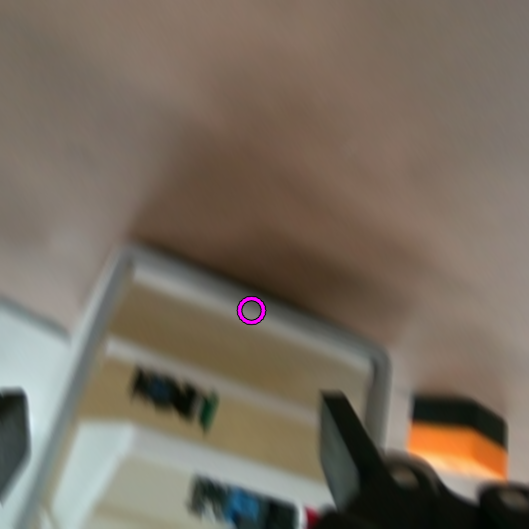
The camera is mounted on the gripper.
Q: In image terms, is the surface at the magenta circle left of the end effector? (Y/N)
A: N
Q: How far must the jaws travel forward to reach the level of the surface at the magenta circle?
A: Still 11.0 in.
